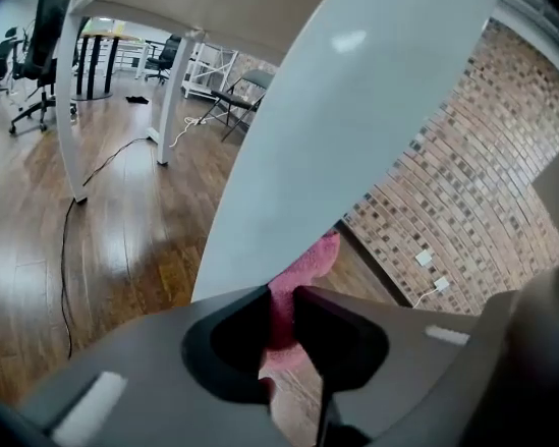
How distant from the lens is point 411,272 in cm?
90.8

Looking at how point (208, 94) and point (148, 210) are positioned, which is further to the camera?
point (208, 94)

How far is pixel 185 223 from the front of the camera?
2.038 feet

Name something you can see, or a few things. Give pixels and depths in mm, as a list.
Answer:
- leg [175, 99]: 524 mm
- cloth [305, 268]: 104 mm

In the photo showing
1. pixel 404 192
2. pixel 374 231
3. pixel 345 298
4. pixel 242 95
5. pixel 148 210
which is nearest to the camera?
pixel 345 298

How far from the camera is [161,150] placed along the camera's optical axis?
688mm

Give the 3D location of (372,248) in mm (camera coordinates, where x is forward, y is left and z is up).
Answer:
(1096, -722, -207)

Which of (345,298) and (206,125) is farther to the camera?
(206,125)

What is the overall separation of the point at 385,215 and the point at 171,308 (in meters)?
1.30

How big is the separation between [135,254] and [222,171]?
767mm

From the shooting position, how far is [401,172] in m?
0.85

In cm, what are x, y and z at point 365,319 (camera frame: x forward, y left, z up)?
(5.2, -3.4, -3.8)

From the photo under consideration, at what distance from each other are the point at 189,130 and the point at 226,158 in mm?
534

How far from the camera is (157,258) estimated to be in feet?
1.54

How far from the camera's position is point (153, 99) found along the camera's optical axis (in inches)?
51.13

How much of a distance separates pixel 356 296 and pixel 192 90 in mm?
3464

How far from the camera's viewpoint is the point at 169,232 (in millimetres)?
554

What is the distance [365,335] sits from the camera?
47 millimetres
